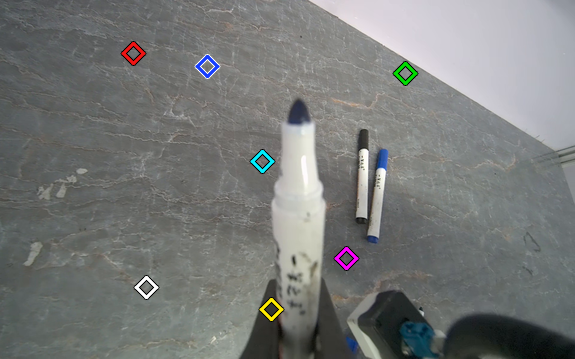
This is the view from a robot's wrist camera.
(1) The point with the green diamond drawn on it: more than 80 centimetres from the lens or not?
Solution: No.
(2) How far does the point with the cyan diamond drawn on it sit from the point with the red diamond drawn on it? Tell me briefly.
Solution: Estimated: 19.3 centimetres.
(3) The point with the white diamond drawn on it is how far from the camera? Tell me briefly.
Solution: Roughly 18.0 centimetres.
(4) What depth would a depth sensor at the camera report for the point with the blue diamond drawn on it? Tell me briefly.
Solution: About 26.8 centimetres.
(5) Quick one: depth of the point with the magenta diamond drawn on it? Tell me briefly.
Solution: Depth: 25.3 centimetres.
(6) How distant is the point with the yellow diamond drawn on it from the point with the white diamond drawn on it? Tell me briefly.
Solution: roughly 17.5 centimetres
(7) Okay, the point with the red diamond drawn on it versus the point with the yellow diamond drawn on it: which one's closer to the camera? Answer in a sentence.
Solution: That would be the point with the yellow diamond drawn on it.
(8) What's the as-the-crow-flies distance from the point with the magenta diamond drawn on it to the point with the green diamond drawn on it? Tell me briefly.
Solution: About 38.2 centimetres, straight-line.
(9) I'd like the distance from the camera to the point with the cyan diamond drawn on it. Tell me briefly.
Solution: About 25.4 centimetres from the camera.
